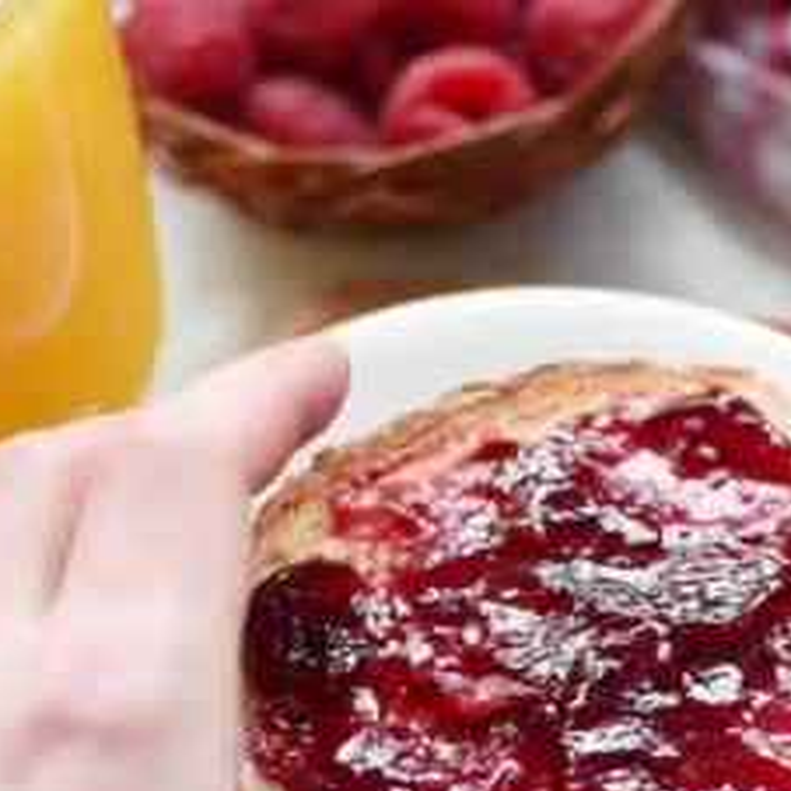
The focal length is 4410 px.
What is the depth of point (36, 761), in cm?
49.2
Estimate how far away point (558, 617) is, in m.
0.603
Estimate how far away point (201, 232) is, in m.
0.731
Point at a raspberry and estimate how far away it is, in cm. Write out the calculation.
Pixel: (453, 92)
Opposite edges: (383, 113), (523, 75)
Size in the image = sqrt((523 - 383)^2 + (113 - 75)^2) = 145 px
Physical size: about 2.3 cm
Depth = focal length * physical size / size in the image = 4410 * 2.3 / 145 = 70.0 cm
